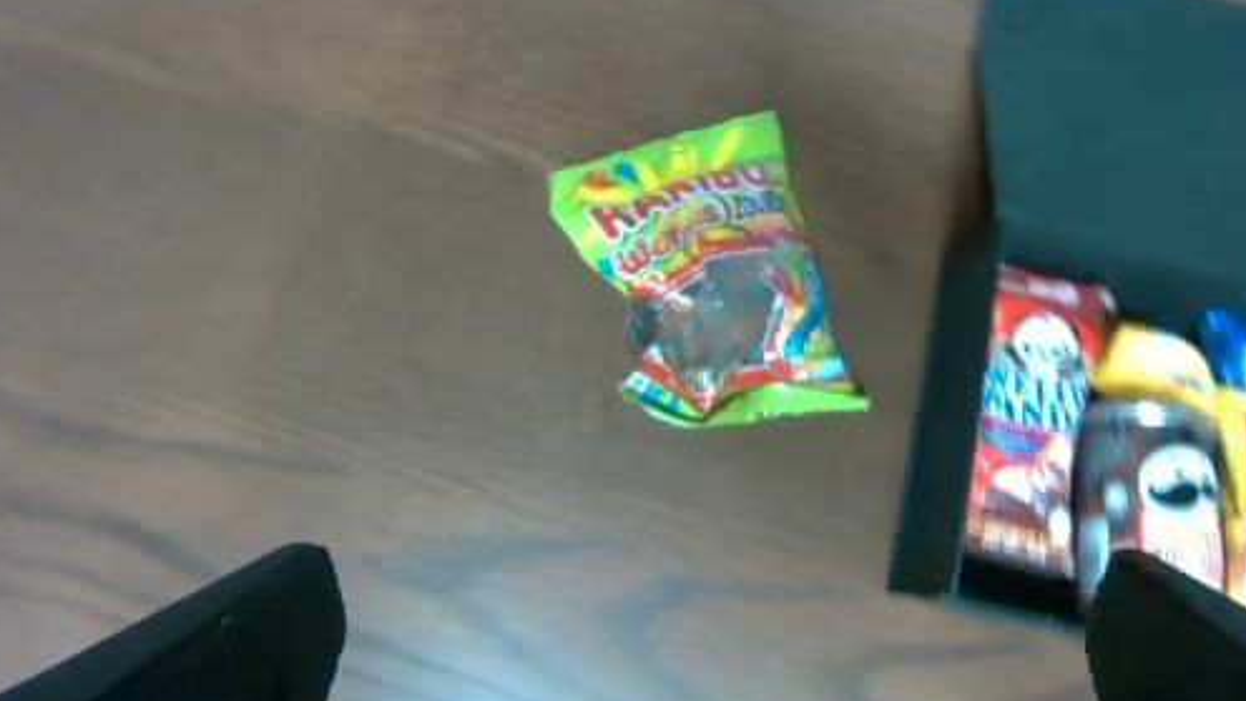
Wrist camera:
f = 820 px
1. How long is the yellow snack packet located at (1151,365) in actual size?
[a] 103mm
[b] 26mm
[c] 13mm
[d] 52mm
d
